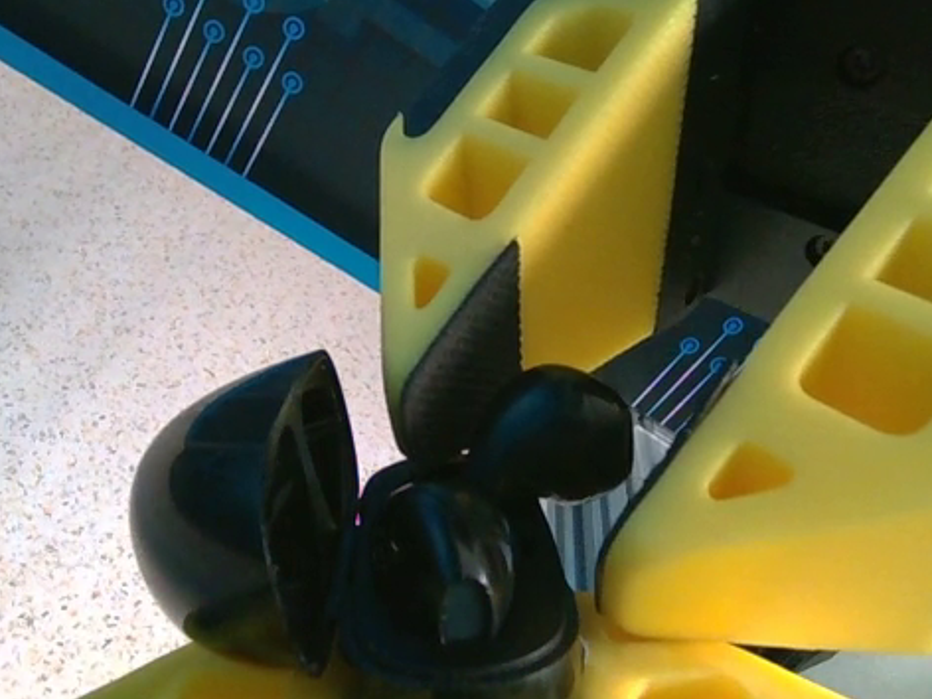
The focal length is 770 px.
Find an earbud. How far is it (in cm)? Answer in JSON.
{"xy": [557, 433], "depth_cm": 7.4}
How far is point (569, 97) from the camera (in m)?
0.094
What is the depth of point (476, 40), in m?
0.103
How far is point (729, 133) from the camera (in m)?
0.120
